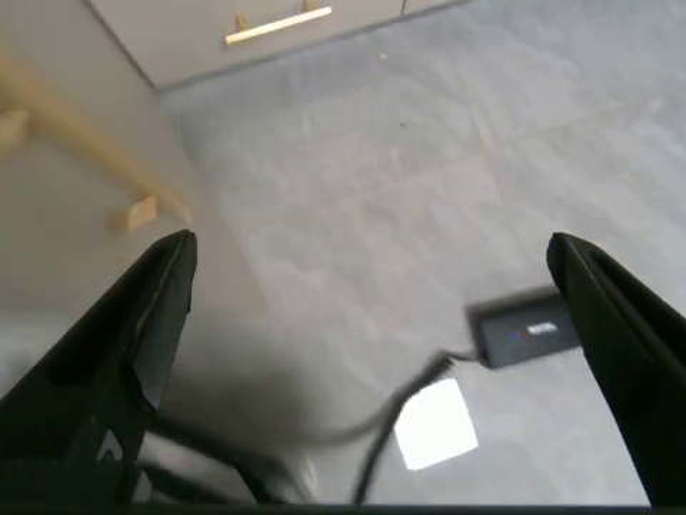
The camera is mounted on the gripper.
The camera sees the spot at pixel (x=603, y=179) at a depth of 0.832 m.
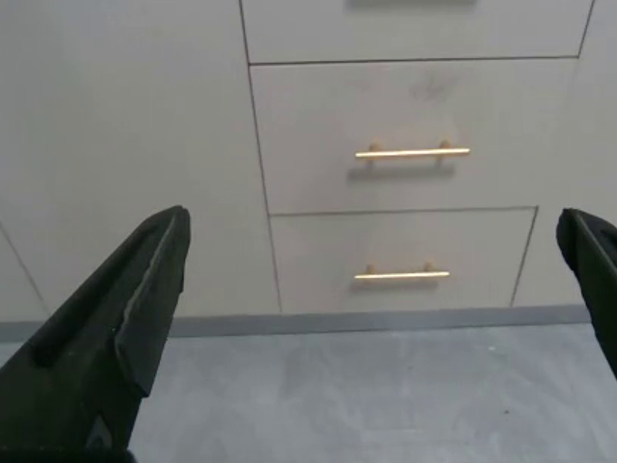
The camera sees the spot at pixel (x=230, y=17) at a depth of 0.567 m.
